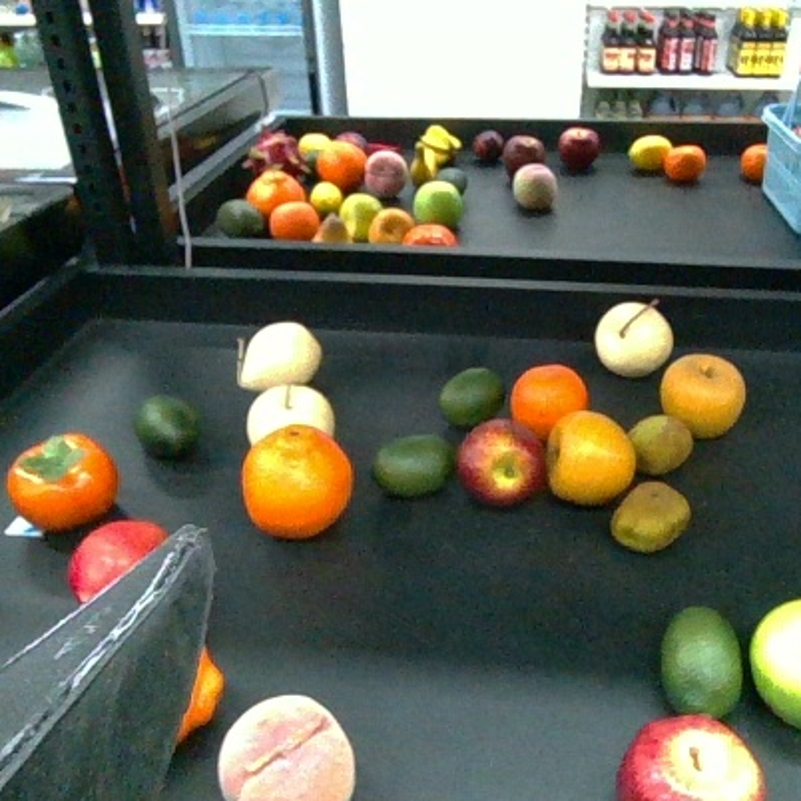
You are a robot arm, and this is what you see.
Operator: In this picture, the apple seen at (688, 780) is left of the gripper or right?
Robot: Measured against the claw, the apple seen at (688, 780) lies right.
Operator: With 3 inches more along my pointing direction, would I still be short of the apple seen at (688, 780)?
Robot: Yes.
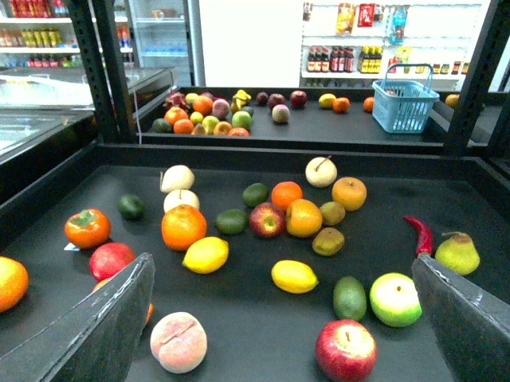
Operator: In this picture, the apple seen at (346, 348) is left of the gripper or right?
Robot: Measured against the claw, the apple seen at (346, 348) lies right.
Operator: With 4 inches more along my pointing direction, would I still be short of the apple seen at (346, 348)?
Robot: Yes.
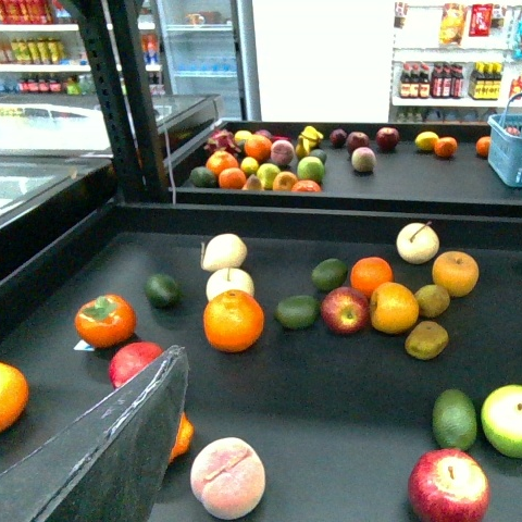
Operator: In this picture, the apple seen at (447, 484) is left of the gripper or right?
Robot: Measured against the claw, the apple seen at (447, 484) lies right.
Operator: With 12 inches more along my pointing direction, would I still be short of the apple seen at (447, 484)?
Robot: No.
